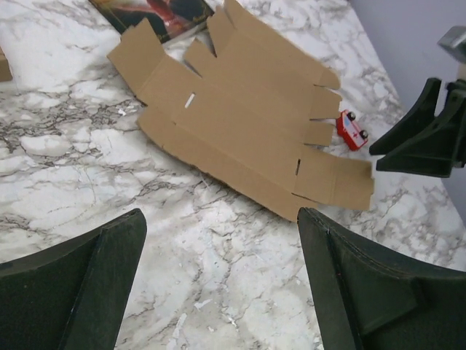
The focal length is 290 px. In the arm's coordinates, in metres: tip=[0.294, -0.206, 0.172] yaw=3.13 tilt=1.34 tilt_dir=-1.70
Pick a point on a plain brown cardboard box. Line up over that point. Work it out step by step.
Plain brown cardboard box: at (234, 119)
Where the gripper would land: (151, 260)
Error right in the picture ~ 0.089 m
Error up in the picture ~ 0.195 m
Picture right, in the arm's axes = (cos(yaw), sin(yaw)) = (cos(3.13), sin(3.13)) = (-1.000, 0.012)
Picture up, in the arm's axes = (-sin(yaw), cos(yaw)) = (-0.012, -1.000)
Move = error right * picture right + error up * picture up = 0.089 * (-1.000, 0.012) + 0.195 * (-0.012, -1.000) = (-0.091, -0.194) m
Target = tip + move = (0.294, -0.206) + (-0.091, -0.194) = (0.203, -0.400) m
Length of the move = sqrt((-0.091)**2 + (-0.194)**2) = 0.214 m
Lined up before the move (within 0.02 m)? 0.214 >= 0.02, so no
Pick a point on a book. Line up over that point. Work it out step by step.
Book: at (175, 20)
Where the gripper would land: (151, 260)
Error right in the picture ~ -0.011 m (as if seen from straight overhead; perspective puts the point's pixel right of the landing spot)
Error up in the picture ~ 0.319 m
Picture right, in the arm's axes = (cos(yaw), sin(yaw)) = (cos(3.13), sin(3.13)) = (-1.000, 0.012)
Picture up, in the arm's axes = (-sin(yaw), cos(yaw)) = (-0.012, -1.000)
Move = error right * picture right + error up * picture up = -0.011 * (-1.000, 0.012) + 0.319 * (-0.012, -1.000) = (0.007, -0.319) m
Target = tip + move = (0.294, -0.206) + (0.007, -0.319) = (0.301, -0.525) m
Length of the move = sqrt(0.007**2 + (-0.319)**2) = 0.319 m
Lined up before the move (within 0.02 m)? 0.319 >= 0.02, so no
